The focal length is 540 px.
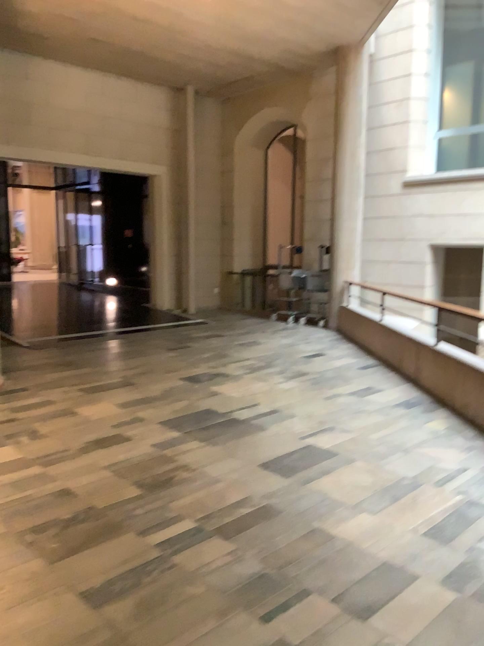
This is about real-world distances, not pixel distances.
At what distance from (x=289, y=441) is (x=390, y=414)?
3.86 ft

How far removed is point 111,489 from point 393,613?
1.82 metres

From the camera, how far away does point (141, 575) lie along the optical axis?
97.7 inches

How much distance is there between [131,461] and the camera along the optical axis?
3.75 meters

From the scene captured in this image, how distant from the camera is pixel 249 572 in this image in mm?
2508

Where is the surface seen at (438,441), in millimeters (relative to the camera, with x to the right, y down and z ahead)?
(1528, 940, 4199)

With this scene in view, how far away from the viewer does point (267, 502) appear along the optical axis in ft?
10.5

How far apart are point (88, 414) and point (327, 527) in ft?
8.42

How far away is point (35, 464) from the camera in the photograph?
12.1ft

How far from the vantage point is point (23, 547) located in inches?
106

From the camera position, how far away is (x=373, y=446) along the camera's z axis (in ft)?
13.4

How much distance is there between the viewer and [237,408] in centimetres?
489

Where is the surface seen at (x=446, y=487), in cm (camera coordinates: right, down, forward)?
(129, 105, 341)

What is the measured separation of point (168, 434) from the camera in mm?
4281

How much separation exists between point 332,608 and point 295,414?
255cm

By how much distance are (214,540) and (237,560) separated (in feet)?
0.71

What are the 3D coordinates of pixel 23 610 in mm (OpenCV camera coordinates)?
(-924, 1213, 2254)
